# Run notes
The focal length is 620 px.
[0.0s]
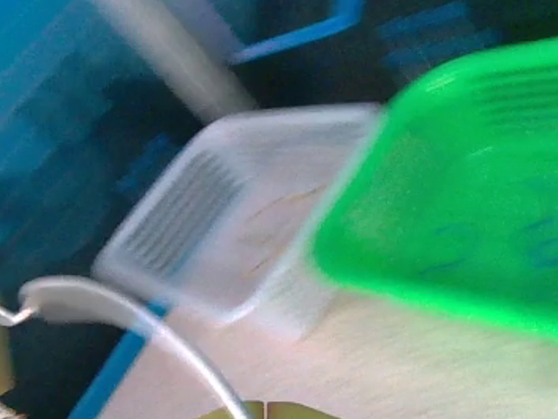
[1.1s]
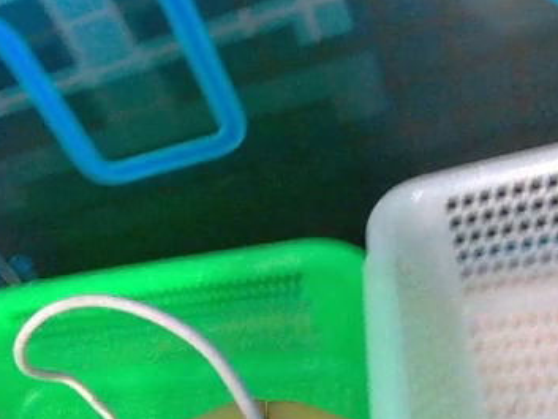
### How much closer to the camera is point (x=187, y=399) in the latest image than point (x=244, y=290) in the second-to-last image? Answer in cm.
25.7 cm

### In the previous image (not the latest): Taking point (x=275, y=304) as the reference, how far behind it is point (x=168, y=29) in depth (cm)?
31.0 cm

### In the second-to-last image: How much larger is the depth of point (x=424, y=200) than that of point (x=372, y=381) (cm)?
8.2 cm

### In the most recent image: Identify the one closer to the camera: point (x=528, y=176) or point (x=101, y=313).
point (x=528, y=176)

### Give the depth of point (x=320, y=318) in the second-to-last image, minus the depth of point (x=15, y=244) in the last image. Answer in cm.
10.2 cm

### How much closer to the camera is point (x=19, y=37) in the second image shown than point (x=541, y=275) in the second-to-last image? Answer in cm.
10.2 cm

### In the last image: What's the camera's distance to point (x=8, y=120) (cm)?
43.4 cm

